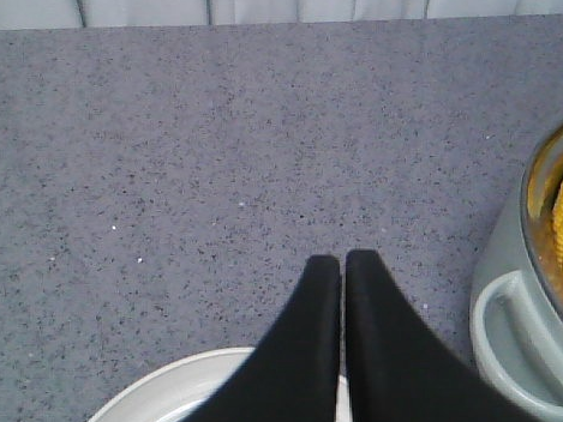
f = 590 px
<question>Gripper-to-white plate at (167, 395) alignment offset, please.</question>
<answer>9.4 centimeters left, 18.5 centimeters down</answer>
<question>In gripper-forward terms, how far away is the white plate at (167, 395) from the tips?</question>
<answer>16.3 centimeters</answer>
